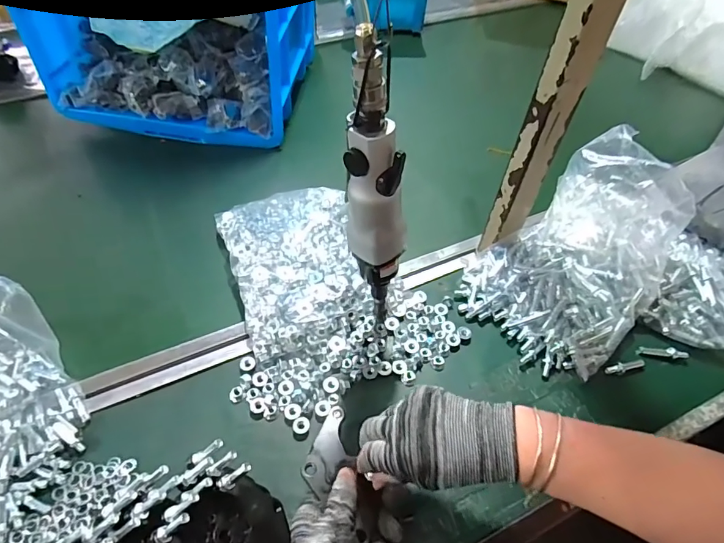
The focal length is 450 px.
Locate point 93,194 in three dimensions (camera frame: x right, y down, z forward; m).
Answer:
(-0.400, -0.114, 0.666)

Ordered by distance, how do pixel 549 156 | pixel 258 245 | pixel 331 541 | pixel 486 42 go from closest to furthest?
1. pixel 331 541
2. pixel 549 156
3. pixel 258 245
4. pixel 486 42

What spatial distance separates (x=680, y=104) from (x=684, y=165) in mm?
427

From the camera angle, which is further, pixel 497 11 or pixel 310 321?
pixel 497 11

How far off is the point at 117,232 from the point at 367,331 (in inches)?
14.68

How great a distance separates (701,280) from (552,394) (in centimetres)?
23.4

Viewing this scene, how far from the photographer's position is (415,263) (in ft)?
1.963

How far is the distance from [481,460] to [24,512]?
40.2cm

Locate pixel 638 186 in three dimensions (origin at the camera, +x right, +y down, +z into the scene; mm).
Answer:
(312, -96, 505)

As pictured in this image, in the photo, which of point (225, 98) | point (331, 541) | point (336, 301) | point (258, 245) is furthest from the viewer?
point (225, 98)

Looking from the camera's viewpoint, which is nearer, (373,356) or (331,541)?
(331,541)

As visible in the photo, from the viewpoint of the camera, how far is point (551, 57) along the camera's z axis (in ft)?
1.279

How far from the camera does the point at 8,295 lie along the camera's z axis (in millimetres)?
466

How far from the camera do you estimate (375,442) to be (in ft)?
1.165

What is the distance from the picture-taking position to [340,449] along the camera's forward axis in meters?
0.412

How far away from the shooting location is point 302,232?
0.581 m

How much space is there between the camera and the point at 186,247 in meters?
0.606

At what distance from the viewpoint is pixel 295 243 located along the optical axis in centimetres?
56.7

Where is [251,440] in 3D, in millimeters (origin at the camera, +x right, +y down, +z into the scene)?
(-112, 171, 451)

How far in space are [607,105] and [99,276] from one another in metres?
1.133

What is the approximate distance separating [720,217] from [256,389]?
2.014 ft

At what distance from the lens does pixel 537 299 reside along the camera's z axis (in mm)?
528

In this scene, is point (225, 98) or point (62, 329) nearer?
point (62, 329)
